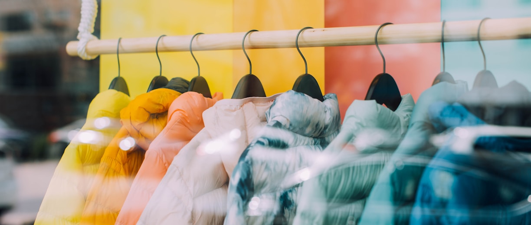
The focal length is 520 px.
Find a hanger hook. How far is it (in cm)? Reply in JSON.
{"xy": [480, 43], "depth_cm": 84.2}
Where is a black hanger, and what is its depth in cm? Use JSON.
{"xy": [384, 84], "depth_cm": 85.2}
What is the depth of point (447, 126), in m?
0.743
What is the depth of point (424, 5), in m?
0.998
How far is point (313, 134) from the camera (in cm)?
81.3
